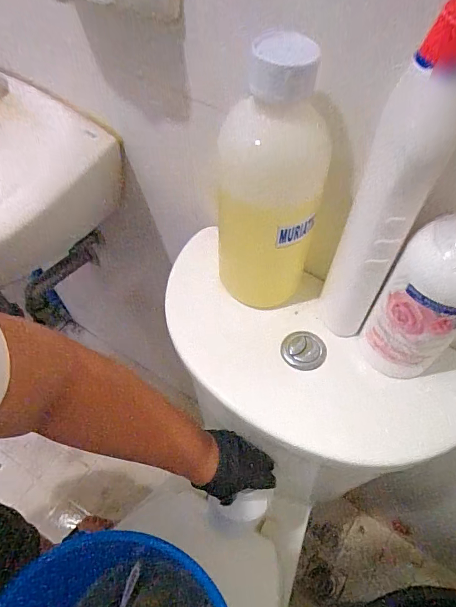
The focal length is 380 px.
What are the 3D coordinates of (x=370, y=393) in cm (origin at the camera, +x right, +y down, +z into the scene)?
(15.1, 9.8, 37.1)

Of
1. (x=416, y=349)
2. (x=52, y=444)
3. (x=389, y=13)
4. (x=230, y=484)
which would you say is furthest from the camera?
(x=52, y=444)

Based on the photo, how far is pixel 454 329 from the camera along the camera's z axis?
0.310 m

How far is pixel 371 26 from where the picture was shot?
29.8 centimetres

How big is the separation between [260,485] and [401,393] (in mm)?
202

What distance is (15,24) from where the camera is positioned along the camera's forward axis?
0.547 metres

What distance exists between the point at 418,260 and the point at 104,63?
436mm

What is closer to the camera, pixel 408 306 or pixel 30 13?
pixel 408 306

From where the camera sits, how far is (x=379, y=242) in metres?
0.316

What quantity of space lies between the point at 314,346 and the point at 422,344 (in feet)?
0.366

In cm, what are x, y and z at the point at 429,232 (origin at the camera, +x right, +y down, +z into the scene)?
(16.2, -5.0, 30.7)

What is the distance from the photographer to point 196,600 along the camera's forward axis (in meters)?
0.342

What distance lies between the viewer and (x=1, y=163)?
0.563 metres

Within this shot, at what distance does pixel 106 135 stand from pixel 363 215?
0.382 m

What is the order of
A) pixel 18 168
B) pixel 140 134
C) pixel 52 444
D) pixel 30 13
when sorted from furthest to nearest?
pixel 52 444, pixel 140 134, pixel 18 168, pixel 30 13

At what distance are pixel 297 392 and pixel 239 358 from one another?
0.073 meters

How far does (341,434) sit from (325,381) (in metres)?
0.059

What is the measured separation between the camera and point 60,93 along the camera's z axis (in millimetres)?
637

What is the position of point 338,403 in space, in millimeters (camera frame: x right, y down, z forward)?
(115, 107, 365)

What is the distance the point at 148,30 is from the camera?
42.3cm

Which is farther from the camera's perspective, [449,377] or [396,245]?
[449,377]

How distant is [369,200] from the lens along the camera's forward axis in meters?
0.331

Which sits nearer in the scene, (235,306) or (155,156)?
(235,306)
